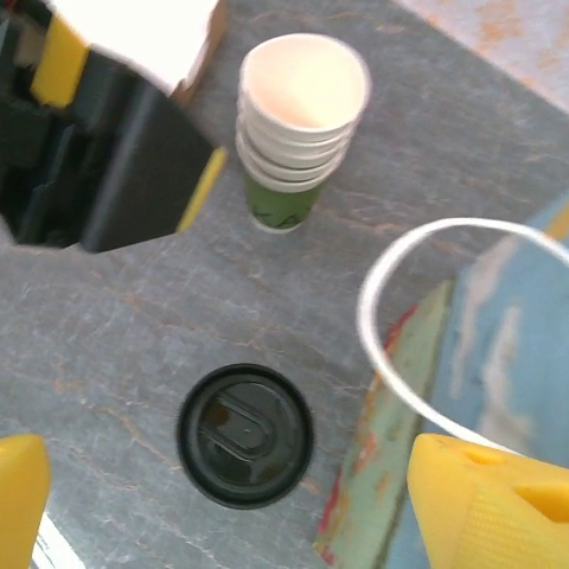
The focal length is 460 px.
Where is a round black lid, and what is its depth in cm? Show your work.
Pixel: (244, 435)
Endpoints: (244, 364), (244, 507)
Size in the image = 507 - 364 = 143 px
Real size ≈ 8.6 cm
Distance = focal length * real size / size in the image = 460 * 8.6 / 143 = 27.7 cm
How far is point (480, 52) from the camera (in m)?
0.57
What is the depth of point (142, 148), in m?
0.14
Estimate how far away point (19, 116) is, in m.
0.13
